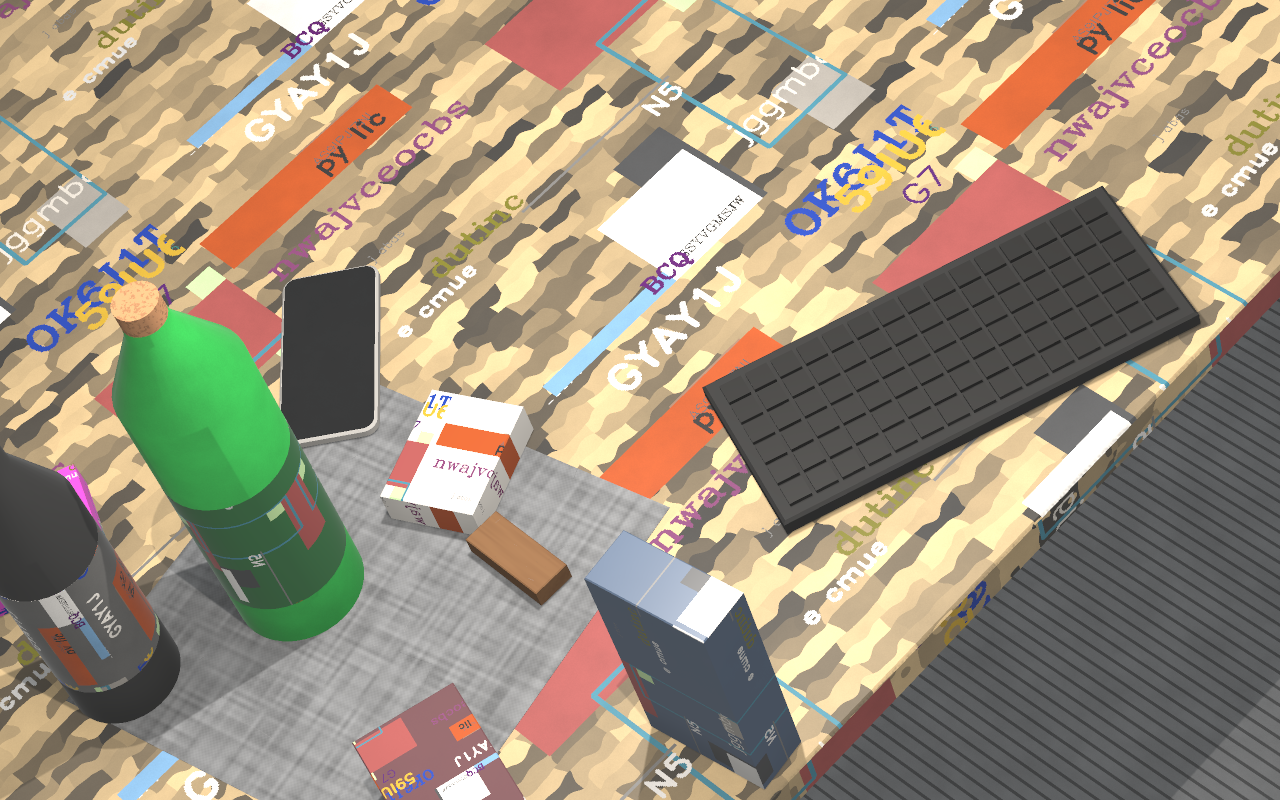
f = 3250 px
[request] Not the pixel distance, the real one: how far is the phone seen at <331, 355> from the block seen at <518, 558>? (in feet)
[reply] 0.8 feet
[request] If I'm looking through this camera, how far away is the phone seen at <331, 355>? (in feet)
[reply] 7.4 feet
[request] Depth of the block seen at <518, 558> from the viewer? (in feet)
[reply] 6.9 feet
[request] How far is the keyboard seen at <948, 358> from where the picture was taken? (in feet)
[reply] 6.9 feet
